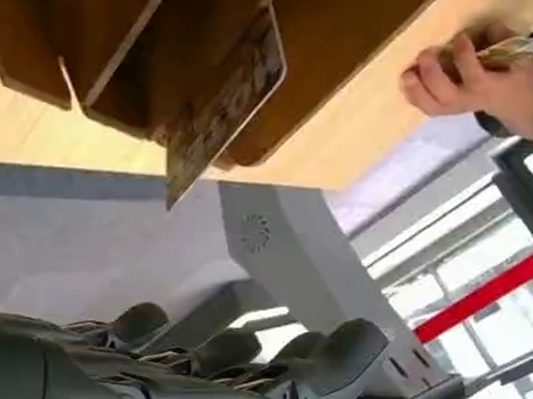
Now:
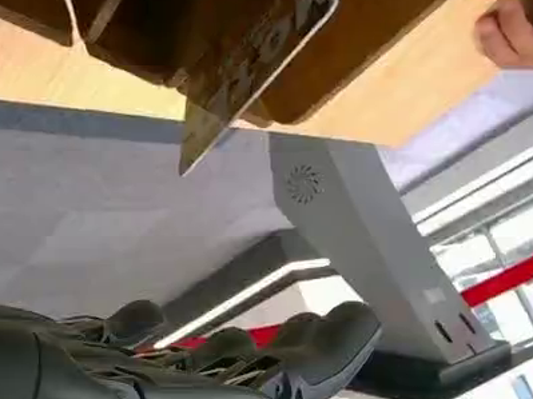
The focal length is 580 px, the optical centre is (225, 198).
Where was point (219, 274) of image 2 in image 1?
[176, 329]
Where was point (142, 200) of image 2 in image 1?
[95, 258]
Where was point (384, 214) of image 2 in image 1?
[333, 256]
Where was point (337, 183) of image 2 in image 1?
[287, 230]
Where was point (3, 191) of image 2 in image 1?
out of view
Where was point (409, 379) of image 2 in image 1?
out of view
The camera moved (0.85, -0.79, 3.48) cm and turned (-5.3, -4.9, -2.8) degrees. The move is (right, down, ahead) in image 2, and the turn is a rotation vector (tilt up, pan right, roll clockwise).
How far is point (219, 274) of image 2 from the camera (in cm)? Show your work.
In image 1: (176, 329)
Lens distortion: small
Corrected for the turn = (176, 329) rotated by (5.3, 4.9, 2.8) degrees = (221, 272)
Parallax in x = 221 - 219 = 2 px, too small to triangulate
Depth by eye ~ 437.8 cm
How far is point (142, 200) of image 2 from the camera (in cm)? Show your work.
In image 1: (95, 258)
Lens distortion: small
Corrected for the turn = (95, 258) rotated by (5.3, 4.9, 2.8) degrees = (145, 199)
Parallax in x = 145 - 142 = 3 px, too small to triangulate
Depth by eye ~ 271.6 cm
